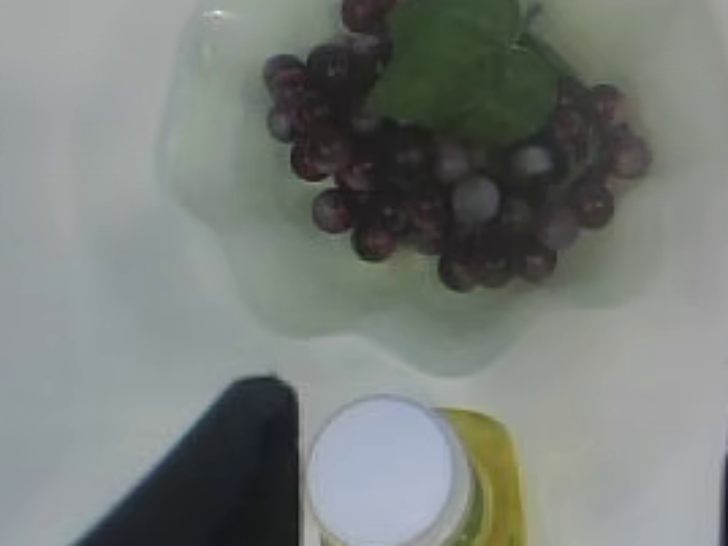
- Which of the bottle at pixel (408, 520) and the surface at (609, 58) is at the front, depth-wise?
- the bottle at pixel (408, 520)
